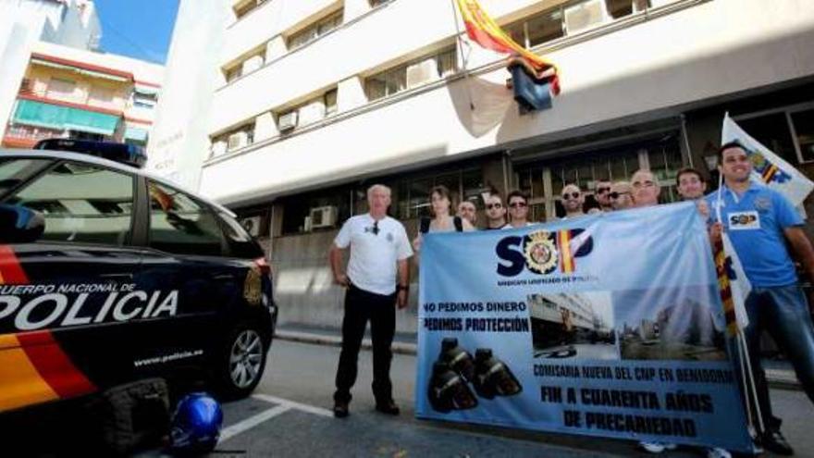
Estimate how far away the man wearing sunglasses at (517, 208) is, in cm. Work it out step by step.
Endpoints: (518, 190), (518, 227)
Real span ≈ 34.5 cm
Span in pixels = 227 - 190 = 37 px
Focal length ≈ 410 px
Depth = focal length · real span / span in pixels = 410 · 34.5 / 37 = 382.3 cm
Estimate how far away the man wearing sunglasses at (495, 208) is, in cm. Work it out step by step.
Endpoints: (493, 192), (497, 229)
Real span ≈ 36.1 cm
Span in pixels = √((497 - 493)² + (229 - 192)²) = 37 px
Depth = focal length · real span / span in pixels = 410 · 36.1 / 37 = 400.0 cm
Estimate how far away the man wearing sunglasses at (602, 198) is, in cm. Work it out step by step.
Endpoints: (602, 180), (604, 212)
Real span ≈ 35.3 cm
Span in pixels = √((604 - 602)² + (212 - 180)²) = 32 px
Depth = focal length · real span / span in pixels = 410 · 35.3 / 32 = 452.3 cm
